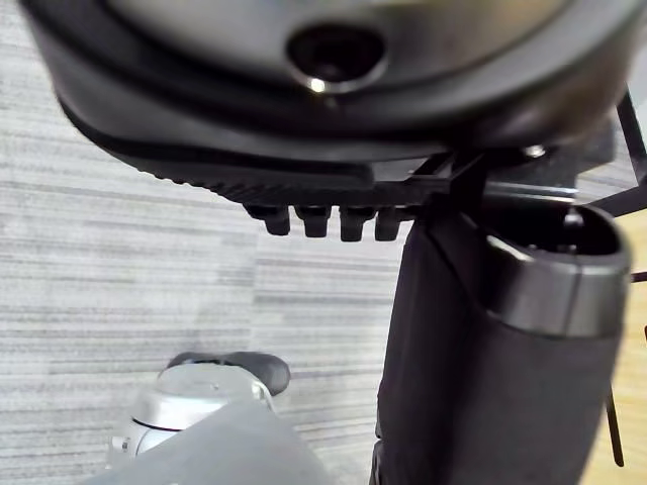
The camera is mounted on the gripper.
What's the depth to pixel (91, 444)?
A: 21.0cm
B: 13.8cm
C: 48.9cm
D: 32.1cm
C
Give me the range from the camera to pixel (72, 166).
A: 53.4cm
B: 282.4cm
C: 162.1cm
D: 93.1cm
A
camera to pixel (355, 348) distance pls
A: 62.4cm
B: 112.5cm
A
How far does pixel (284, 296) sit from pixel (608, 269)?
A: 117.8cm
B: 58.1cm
B
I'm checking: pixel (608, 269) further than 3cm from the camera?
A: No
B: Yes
B
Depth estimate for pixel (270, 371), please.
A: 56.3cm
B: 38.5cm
A
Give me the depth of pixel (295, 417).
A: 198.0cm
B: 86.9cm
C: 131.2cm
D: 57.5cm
D
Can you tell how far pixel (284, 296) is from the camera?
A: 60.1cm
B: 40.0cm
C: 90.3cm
A
